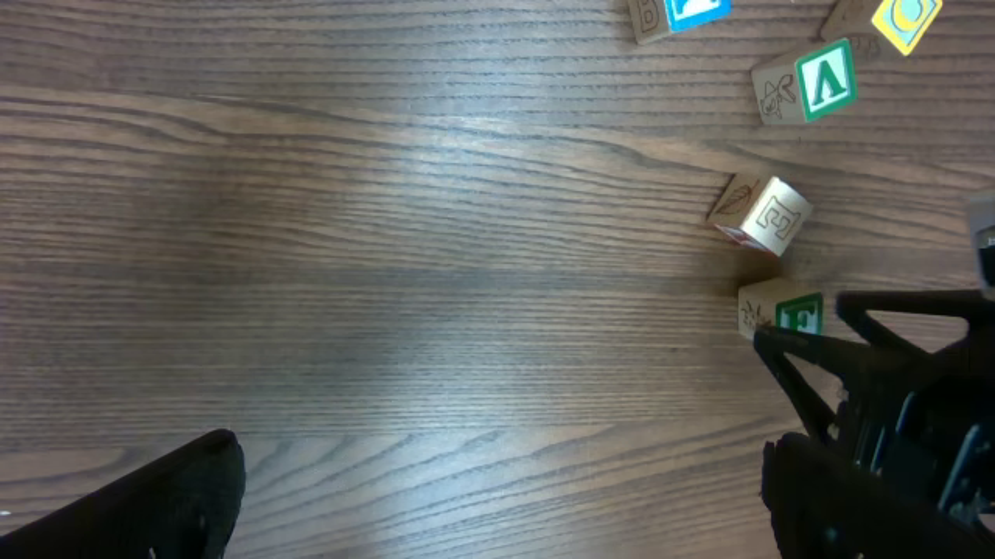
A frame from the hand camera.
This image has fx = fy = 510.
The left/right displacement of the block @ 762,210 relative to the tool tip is 5.1 inches right.
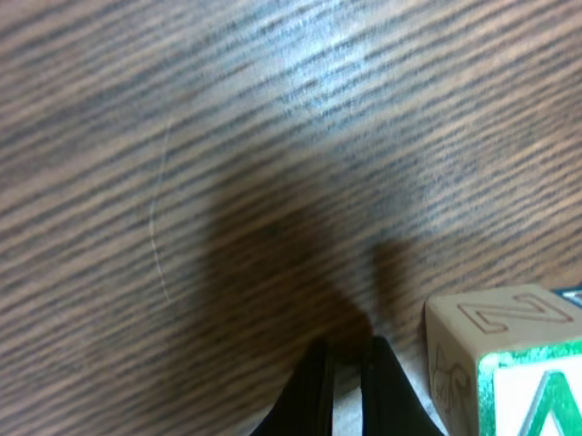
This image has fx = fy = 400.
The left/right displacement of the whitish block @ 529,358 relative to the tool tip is 1.3 inches right.
